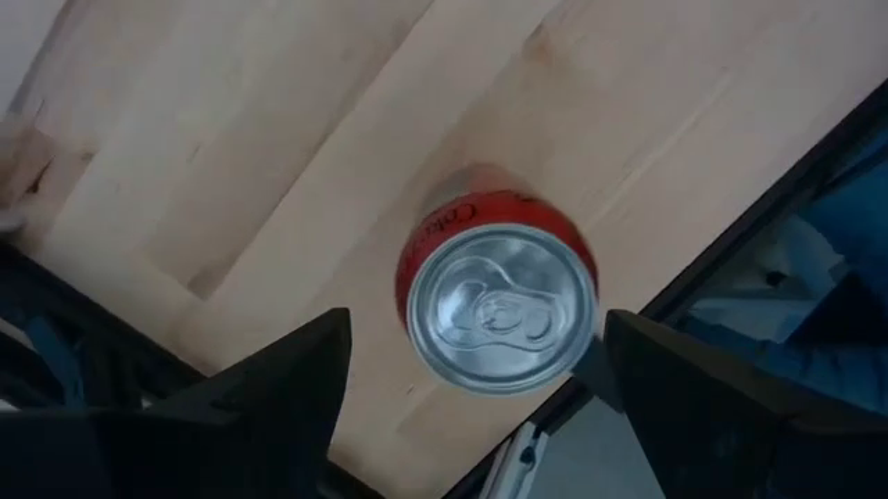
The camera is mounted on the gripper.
Q: As viewed from the wrist camera, by how much is the can above or below the gripper's line? Answer in metres.
A: 0.004 metres up
Q: How far to the side of the end effector does the can lie? Answer in metres.
A: 0.005 metres to the right
Q: How far forward must the end effector still travel before its fingertips draw level with the can? Answer in metres.
A: 0.028 metres
